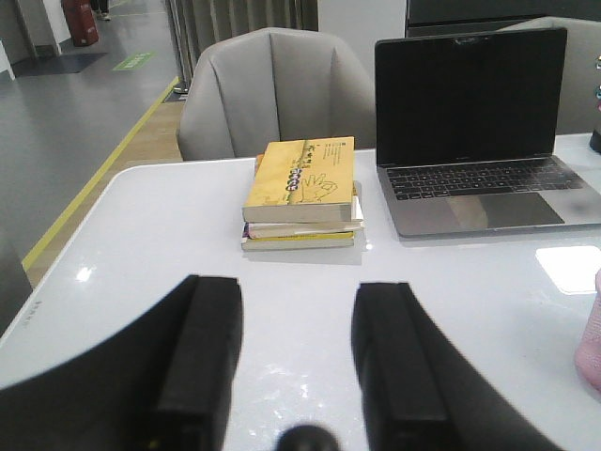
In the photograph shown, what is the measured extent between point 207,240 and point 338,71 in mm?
600

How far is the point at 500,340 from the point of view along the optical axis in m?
0.470

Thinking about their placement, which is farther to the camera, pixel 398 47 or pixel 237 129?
pixel 237 129

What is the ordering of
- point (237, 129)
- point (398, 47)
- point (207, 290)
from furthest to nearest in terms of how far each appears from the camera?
point (237, 129)
point (398, 47)
point (207, 290)

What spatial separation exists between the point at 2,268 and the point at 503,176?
0.788 m

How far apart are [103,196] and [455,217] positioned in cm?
57.3

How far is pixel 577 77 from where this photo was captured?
100.4cm

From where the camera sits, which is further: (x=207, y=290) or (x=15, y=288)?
(x=15, y=288)

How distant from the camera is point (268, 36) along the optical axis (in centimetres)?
111.3

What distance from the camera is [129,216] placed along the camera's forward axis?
728 millimetres

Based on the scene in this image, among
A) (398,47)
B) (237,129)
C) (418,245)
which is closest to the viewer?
(418,245)

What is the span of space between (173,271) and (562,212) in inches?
21.02

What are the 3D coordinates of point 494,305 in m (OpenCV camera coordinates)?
(0.213, 0.111, 0.511)

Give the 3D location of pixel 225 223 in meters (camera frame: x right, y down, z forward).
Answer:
(-0.114, 0.028, 0.693)

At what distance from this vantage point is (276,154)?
0.742 m

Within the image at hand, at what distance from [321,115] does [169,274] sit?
2.127ft

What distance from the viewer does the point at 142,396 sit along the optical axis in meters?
0.071

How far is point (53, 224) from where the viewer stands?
2.221 meters

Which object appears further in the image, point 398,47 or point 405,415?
point 398,47

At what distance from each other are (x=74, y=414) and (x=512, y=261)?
0.588 metres

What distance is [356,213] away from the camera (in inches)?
24.47

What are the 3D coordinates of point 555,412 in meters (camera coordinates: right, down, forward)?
(0.219, 0.178, 0.399)

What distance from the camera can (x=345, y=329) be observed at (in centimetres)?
49.7
